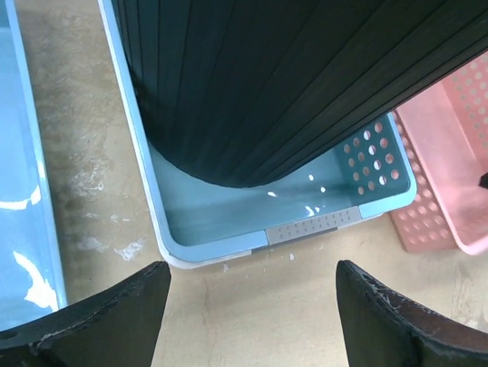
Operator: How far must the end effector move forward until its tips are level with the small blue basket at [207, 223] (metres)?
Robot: about 0.119 metres
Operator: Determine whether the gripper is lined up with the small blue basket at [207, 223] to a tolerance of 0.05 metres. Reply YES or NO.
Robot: NO
